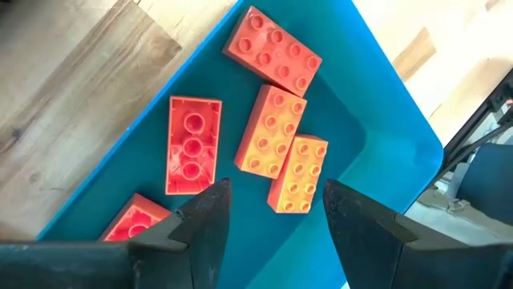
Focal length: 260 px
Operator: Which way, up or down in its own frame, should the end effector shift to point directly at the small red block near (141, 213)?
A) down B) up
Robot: A) down
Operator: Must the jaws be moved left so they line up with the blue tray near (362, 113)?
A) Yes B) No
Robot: B) No
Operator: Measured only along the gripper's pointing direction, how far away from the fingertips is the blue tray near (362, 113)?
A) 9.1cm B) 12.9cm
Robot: B) 12.9cm
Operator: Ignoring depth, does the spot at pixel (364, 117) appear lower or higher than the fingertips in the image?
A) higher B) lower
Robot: A) higher
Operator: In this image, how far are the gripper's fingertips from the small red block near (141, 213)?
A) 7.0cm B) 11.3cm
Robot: B) 11.3cm
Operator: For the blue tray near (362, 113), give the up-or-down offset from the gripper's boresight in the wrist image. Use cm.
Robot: Up: 0.5cm.
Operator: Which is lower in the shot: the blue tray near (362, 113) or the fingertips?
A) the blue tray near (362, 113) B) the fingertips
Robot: B) the fingertips
